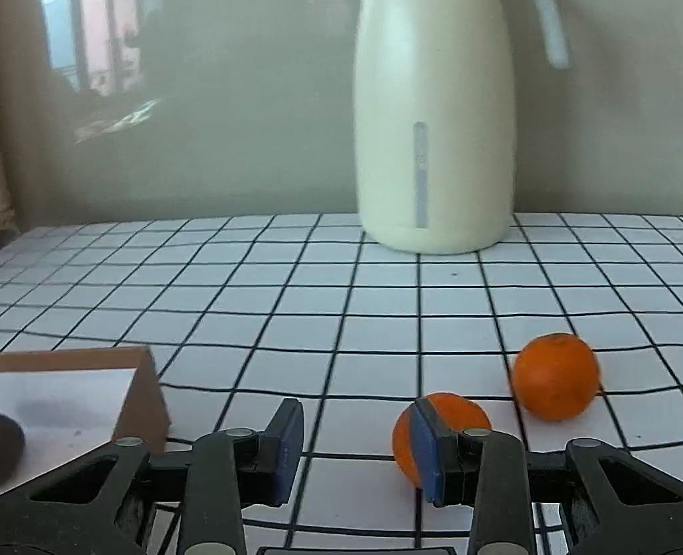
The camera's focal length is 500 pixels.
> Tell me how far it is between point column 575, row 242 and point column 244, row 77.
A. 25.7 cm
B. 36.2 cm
B
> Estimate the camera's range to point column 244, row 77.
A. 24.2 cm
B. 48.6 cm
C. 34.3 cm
B
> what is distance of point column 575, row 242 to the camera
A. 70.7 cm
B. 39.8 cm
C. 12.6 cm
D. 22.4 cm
B
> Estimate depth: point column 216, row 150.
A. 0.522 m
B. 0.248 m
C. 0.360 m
A
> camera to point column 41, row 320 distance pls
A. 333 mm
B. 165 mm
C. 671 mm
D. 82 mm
A
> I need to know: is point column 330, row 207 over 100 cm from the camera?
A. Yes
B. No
B
